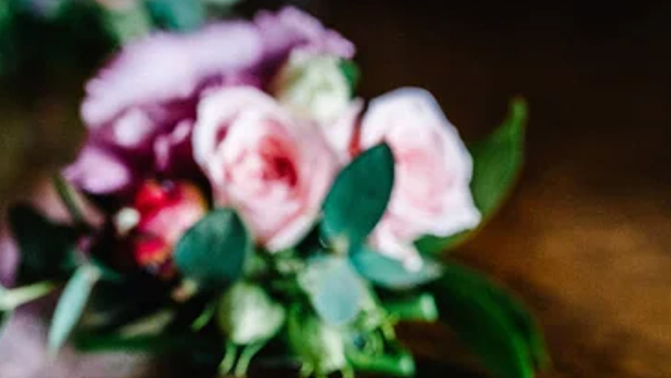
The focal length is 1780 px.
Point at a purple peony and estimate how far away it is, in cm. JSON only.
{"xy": [173, 92], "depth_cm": 36.1}
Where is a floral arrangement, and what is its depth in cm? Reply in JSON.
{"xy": [261, 219], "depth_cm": 34.9}
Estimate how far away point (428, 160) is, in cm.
35.7
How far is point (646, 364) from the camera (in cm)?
37.8
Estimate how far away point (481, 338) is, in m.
0.365
